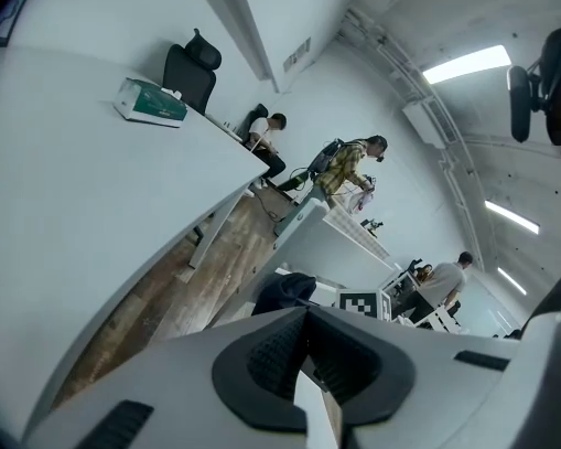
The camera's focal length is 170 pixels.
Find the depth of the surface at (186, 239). 109.2 cm from the camera.
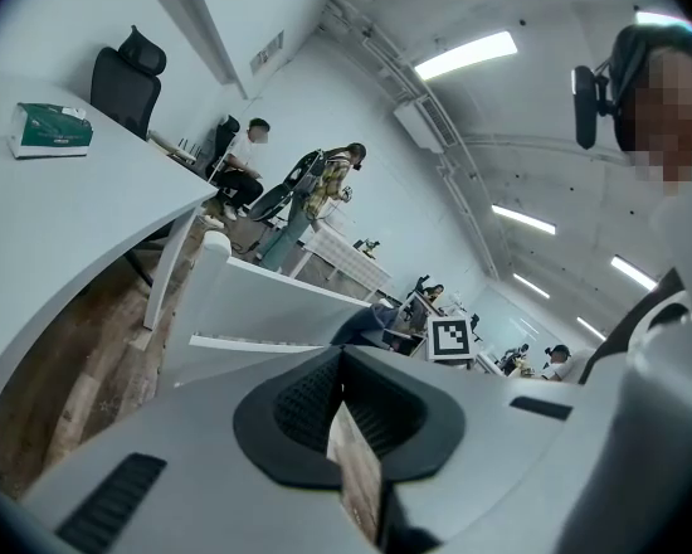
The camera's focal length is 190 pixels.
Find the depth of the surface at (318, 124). 231.7 cm from the camera.
